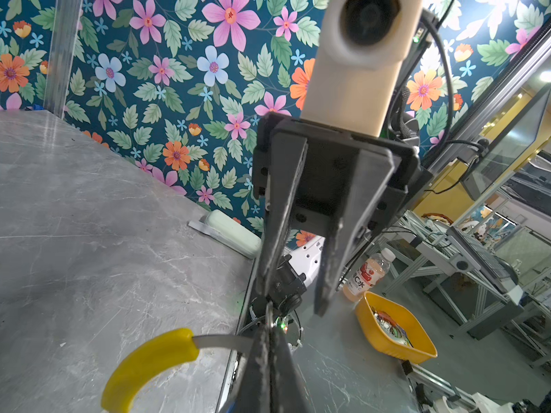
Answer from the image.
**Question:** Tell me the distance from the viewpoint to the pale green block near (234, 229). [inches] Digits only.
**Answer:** 25.4

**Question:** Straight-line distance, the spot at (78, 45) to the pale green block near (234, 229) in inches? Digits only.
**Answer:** 25.0

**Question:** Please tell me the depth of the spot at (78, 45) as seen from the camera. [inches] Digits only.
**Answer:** 24.7

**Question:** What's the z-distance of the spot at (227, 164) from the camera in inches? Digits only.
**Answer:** 28.6

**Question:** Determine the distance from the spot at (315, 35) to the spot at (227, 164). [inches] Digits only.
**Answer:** 15.6

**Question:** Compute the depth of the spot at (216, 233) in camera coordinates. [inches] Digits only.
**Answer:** 24.5

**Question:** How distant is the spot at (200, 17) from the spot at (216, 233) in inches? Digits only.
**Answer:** 20.2

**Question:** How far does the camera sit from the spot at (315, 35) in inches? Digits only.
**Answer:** 22.4

